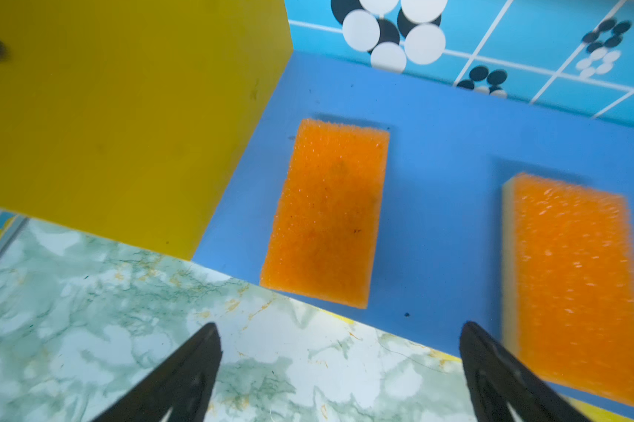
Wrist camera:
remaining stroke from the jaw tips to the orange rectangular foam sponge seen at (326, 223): 7.5 cm.
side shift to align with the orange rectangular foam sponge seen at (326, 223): Left by 0.5 cm.
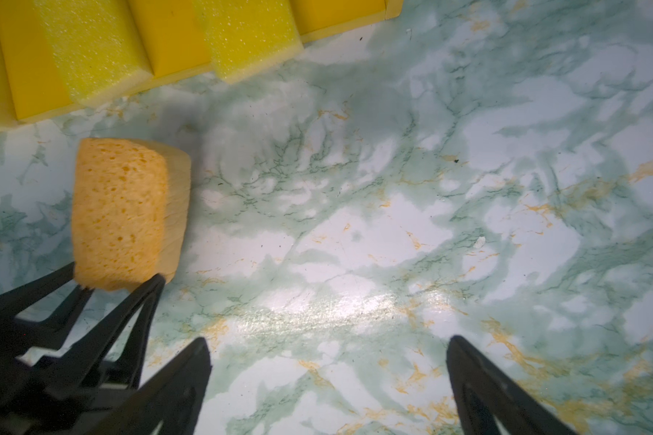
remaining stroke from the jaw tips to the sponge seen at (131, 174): 11.0 cm.
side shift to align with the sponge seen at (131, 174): Left by 14.2 cm.
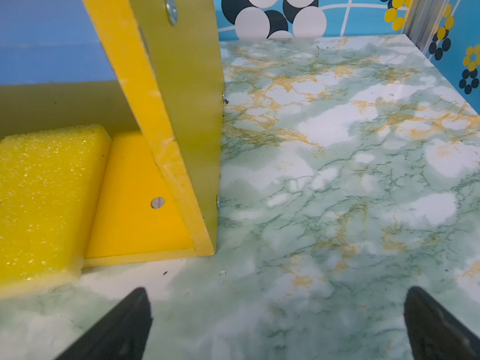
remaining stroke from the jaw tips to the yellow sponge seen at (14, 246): 4.9 cm.
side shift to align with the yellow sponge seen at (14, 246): Left by 14.8 cm.
